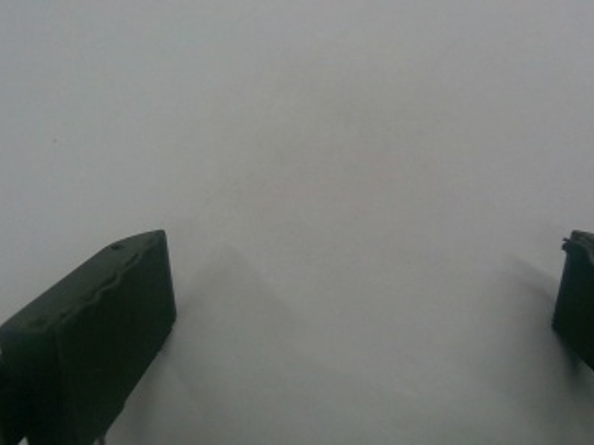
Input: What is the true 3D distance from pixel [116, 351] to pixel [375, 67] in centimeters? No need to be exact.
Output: roughly 11cm
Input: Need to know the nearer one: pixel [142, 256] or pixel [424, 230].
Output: pixel [142, 256]
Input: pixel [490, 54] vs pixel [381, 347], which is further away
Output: pixel [490, 54]
